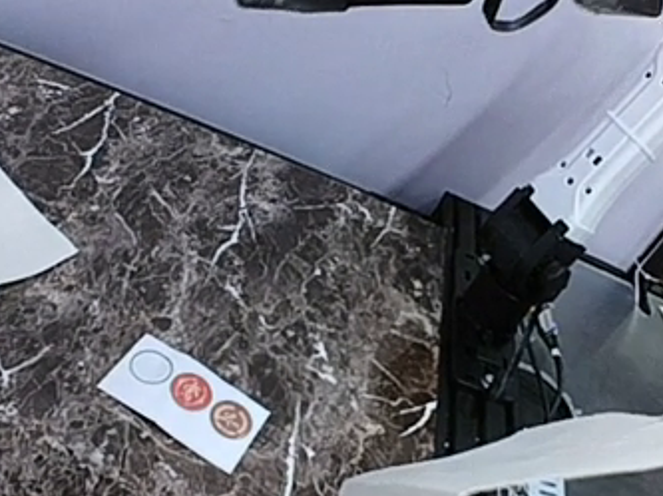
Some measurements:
If you measured from the camera, how much farther would the spot at pixel (574, 411) be than the spot at pixel (2, 401)? Answer: About 203mm further away.
Any idea how far the spot at pixel (267, 483) is from the spot at pixel (532, 341)? Answer: My estimate is 334mm.
hey which is further back, the spot at pixel (74, 301) or the spot at pixel (391, 182) Answer: The spot at pixel (391, 182) is farther.
Checking: how far is the spot at pixel (267, 483) from my camera right now? Answer: The camera is 459mm from the spot at pixel (267, 483).
At what distance from the camera does the spot at pixel (212, 341) appear? Answer: The spot at pixel (212, 341) sits about 536mm away.
